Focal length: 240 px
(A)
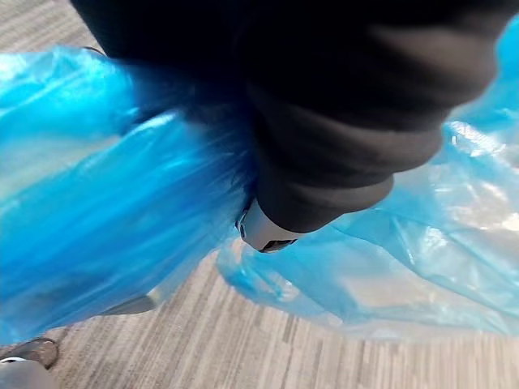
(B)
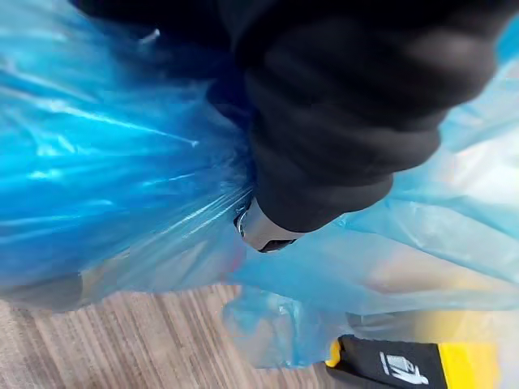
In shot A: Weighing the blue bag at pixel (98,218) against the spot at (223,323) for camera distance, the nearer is the blue bag at pixel (98,218).
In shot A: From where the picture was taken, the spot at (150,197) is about 8.8 cm away.
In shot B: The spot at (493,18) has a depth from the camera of 4.9 cm.
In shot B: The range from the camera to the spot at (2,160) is 9.3 cm.
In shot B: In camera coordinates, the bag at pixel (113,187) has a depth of 11.2 cm.
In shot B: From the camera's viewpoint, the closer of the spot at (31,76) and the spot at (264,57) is the spot at (264,57).
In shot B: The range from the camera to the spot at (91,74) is 9.9 cm.
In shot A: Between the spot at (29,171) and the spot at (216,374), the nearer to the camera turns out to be the spot at (29,171).
